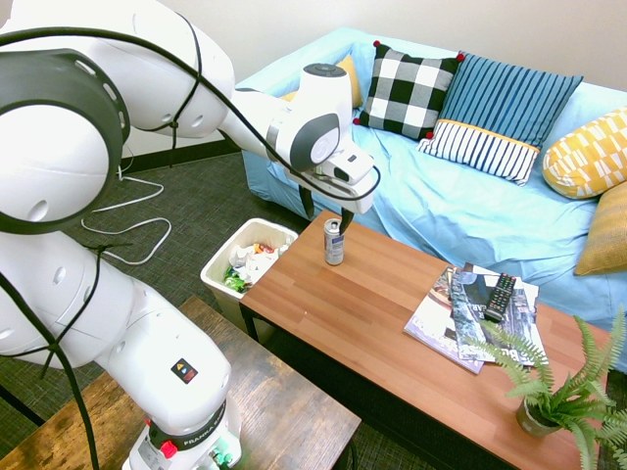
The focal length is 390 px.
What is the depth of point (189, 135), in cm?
39.0
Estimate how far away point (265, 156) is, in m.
0.615
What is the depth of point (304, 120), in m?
0.562
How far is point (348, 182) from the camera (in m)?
0.690
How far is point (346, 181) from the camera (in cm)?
68.4
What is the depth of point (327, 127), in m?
0.575
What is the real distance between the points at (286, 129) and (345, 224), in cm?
29.3
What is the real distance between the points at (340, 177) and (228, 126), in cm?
30.8
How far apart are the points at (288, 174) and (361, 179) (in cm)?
18.0
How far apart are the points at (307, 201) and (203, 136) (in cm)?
44.8
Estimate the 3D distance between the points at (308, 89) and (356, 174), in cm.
16.5
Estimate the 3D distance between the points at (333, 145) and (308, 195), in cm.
22.5
